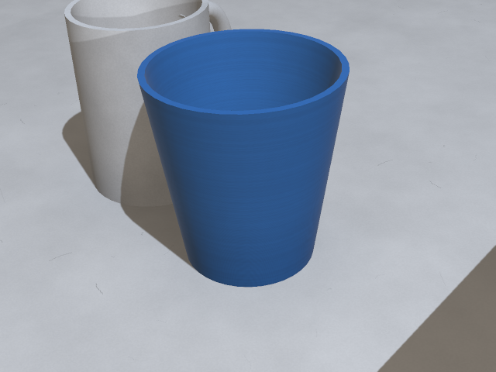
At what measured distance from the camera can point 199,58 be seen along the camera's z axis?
0.33 m

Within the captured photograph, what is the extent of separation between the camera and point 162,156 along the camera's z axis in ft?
0.97

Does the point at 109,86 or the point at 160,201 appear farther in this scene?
the point at 160,201

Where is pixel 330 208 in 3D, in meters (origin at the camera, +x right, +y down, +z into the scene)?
(0.042, 0.011, 0.368)

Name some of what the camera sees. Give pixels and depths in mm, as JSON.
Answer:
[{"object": "cup", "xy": [248, 157], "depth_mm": 271}]

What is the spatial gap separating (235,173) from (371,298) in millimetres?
85

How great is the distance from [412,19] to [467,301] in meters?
0.35

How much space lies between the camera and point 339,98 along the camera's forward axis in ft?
0.92

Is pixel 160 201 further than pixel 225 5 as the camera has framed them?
No

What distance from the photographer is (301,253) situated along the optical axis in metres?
0.32

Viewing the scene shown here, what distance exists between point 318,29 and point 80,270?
0.33m

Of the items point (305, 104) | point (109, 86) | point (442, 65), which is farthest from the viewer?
point (442, 65)

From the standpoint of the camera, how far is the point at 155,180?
0.37m

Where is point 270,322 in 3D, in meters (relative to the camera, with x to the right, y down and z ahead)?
(0.009, 0.056, 0.299)

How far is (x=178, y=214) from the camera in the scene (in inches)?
12.33

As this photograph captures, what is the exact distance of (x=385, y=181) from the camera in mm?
387

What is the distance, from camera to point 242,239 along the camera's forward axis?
29.9 centimetres

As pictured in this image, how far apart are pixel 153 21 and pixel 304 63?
107mm
